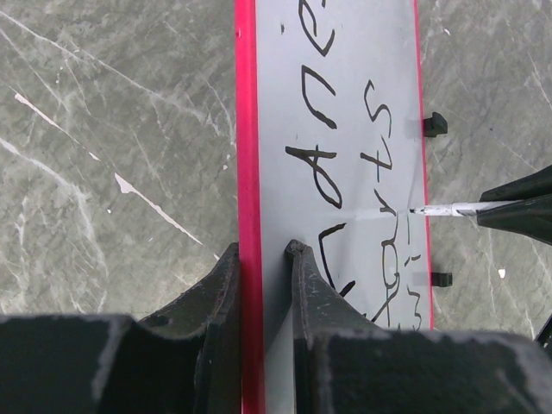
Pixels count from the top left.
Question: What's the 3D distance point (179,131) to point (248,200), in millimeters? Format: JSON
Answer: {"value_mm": 251}

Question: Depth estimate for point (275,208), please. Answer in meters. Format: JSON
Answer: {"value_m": 0.134}

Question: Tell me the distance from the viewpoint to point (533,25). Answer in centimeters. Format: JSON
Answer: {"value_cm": 40.8}

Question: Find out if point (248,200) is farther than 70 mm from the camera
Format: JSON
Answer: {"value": true}

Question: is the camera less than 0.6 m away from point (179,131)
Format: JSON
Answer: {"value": true}

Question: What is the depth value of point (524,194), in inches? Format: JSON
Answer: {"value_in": 9.0}

